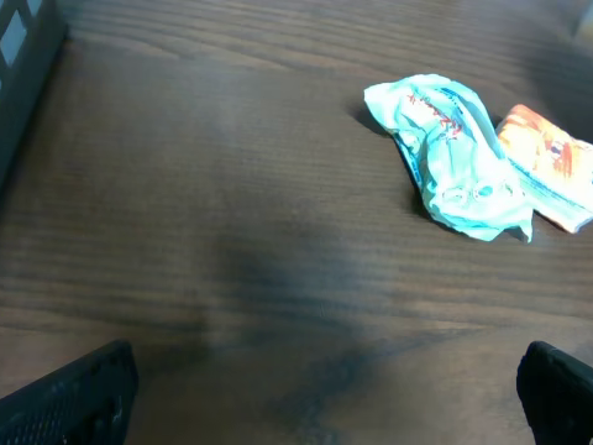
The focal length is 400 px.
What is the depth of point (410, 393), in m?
0.181
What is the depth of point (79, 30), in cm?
25.3
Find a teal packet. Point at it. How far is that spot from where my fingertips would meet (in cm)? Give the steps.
Where the fingertips would meet: at (318, 365), depth ≈ 9.5 cm
Teal packet: at (428, 110), depth ≈ 22.5 cm
Forward = object depth - fingertip depth = 22.5 - 9.5 = 13.0 cm
Right of the fingertips ≈ 6.0 cm
Down from the fingertips ≈ -9.7 cm
Straight-line distance = sqrt(forward^2 + right^2 + down^2) = sqrt(13.0^2 + 6.0^2 + (-9.7)^2) = 17.3 cm
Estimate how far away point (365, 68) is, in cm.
28.7
